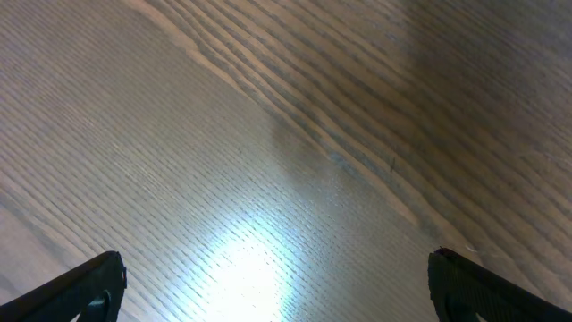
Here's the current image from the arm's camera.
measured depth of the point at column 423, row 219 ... 7.8 inches.
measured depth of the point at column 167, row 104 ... 8.5 inches.
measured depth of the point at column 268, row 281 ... 8.3 inches.
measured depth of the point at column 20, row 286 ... 9.1 inches.
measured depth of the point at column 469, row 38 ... 7.6 inches.
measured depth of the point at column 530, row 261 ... 7.5 inches.
